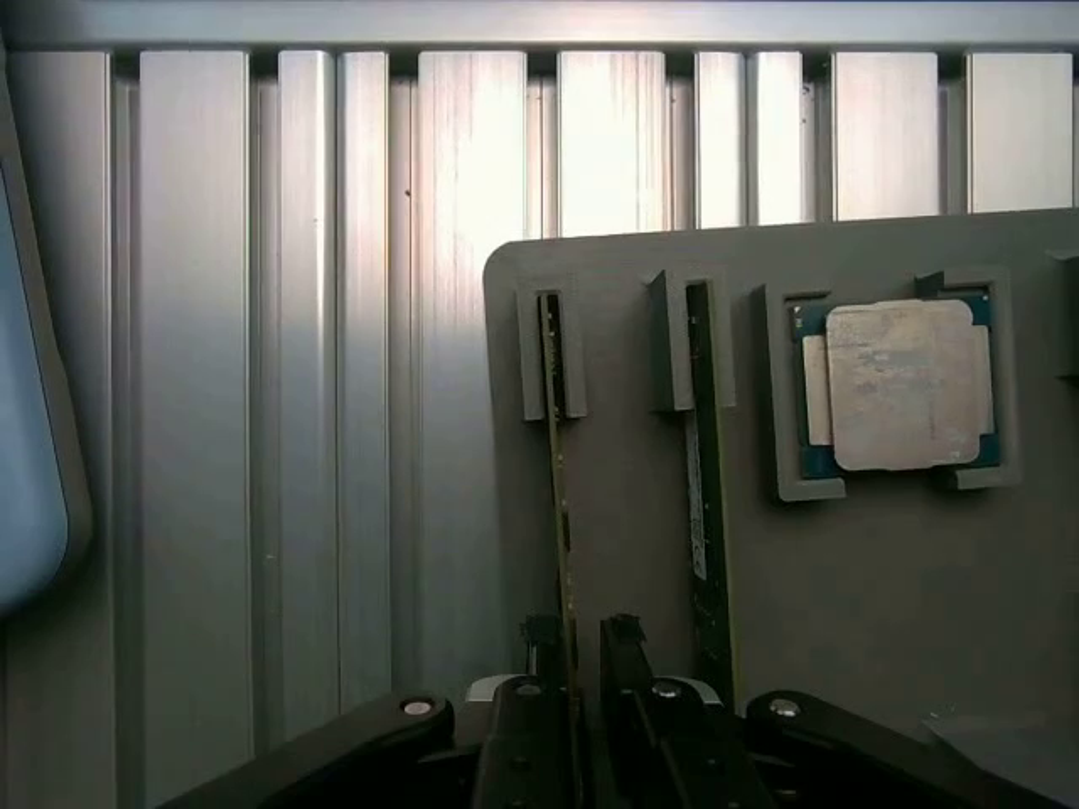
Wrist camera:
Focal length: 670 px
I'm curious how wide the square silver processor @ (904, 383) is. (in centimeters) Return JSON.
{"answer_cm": 4.9}
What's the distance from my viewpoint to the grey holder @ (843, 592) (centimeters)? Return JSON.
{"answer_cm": 18.2}
